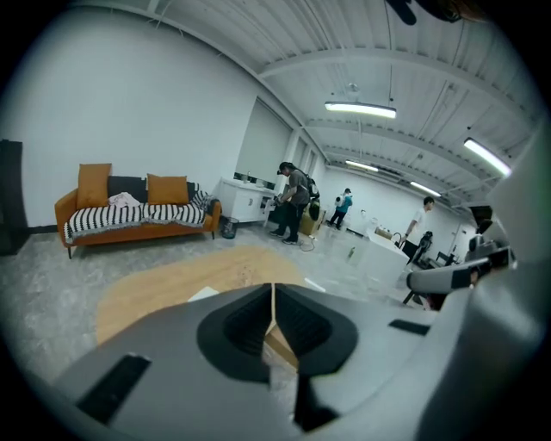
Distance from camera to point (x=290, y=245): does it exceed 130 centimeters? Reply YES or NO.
YES
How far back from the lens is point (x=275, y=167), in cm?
approximately 330.5 centimeters
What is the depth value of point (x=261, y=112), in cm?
approximately 224.1 centimeters
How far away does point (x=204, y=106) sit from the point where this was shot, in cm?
approximately 132.8 centimeters
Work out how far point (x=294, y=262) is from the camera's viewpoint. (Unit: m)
approximately 1.722 meters
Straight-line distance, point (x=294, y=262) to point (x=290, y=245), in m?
approximately 0.495 meters
